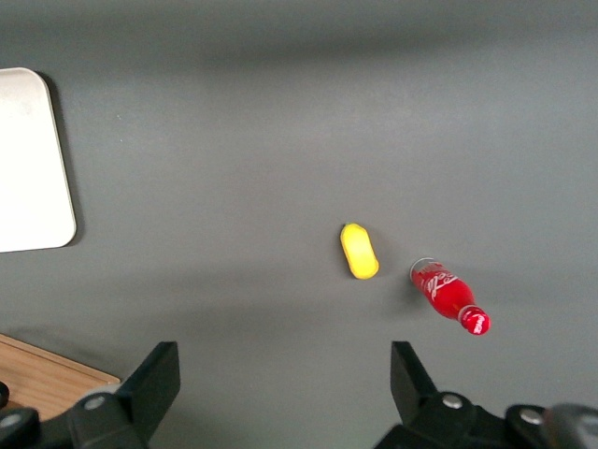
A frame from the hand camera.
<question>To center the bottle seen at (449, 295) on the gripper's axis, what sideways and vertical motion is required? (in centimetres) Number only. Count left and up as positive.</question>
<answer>-19.0, -7.0</answer>
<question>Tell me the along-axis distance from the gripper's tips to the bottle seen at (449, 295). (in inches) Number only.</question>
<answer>11.2</answer>
